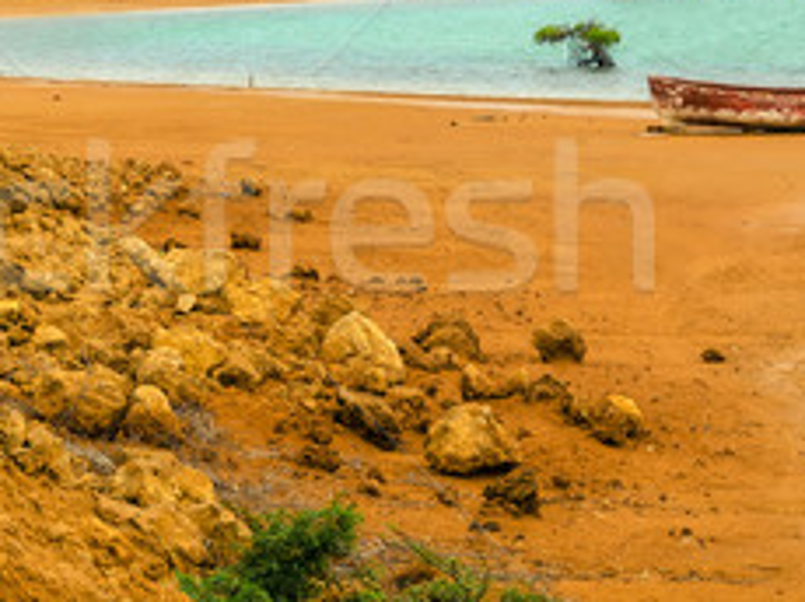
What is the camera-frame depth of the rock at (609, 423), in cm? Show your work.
Opposite edges: (572, 420), (644, 420)
Actual size across the line of sight ≈ 38.4 cm
Apparent size = 644 − 572 = 72 px
Focal length ≈ 1710 px
Distance = focal length × actual size / apparent size = 1710 × 38.4 / 72 = 912.0 cm
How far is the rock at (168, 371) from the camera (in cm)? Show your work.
Opposite edges: (135, 365), (200, 398)
Actual size across the line of sight ≈ 37.0 cm
Apparent size = √((200 − 135)² + (398 − 365)²) = 73 px
Distance = focal length × actual size / apparent size = 1710 × 37.0 / 73 = 866.7 cm
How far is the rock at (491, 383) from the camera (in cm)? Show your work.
Opposite edges: (460, 381), (532, 381)
Actual size across the line of sight ≈ 40.5 cm
Apparent size = 532 − 460 = 72 px
Distance = focal length × actual size / apparent size = 1710 × 40.5 / 72 = 961.9 cm
